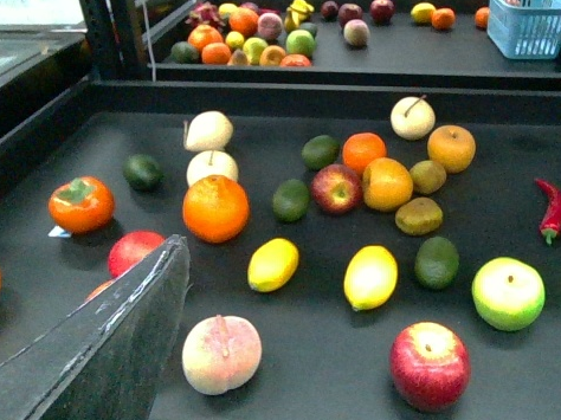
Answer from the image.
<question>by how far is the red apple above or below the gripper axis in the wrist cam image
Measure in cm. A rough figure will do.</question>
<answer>35 centimeters down</answer>
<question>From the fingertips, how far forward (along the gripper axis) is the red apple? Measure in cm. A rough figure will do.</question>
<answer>About 22 centimeters</answer>
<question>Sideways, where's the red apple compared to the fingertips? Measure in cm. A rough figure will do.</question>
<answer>8 centimeters to the right</answer>
